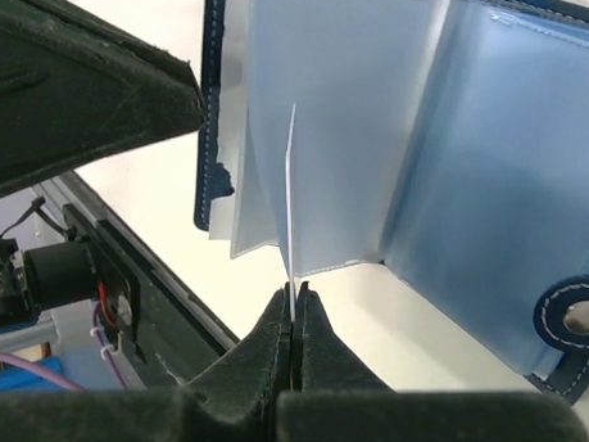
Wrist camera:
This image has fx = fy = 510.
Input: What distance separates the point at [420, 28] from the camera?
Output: 14.7 cm
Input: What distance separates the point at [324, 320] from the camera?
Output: 11.5 cm
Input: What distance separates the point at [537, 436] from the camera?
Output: 3.1 cm
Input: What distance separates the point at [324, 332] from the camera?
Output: 10.6 cm
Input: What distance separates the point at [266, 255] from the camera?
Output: 27.5 cm
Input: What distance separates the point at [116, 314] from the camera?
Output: 49.9 cm
